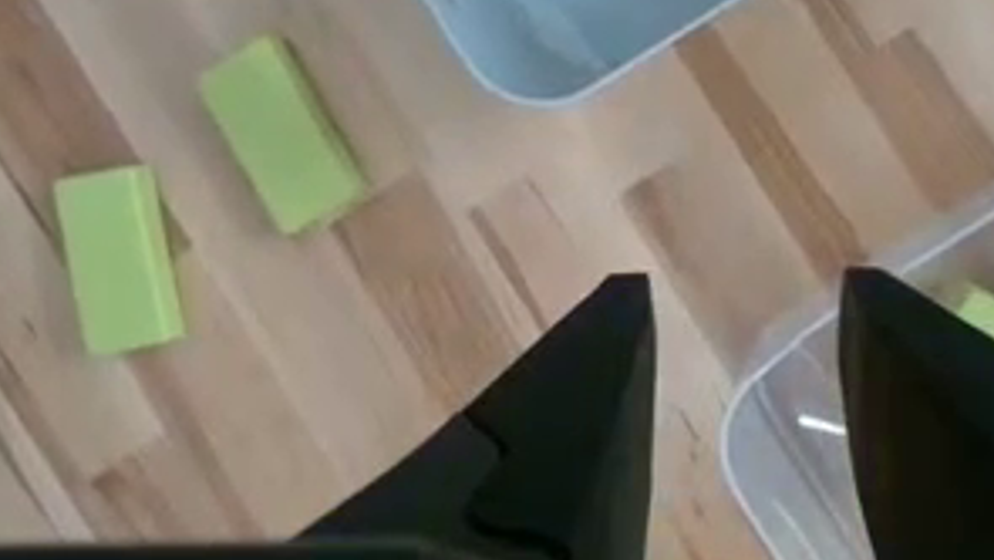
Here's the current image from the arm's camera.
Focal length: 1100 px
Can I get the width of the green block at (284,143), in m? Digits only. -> 0.034
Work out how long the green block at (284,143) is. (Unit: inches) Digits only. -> 2.5
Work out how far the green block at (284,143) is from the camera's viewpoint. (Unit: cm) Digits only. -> 37.1
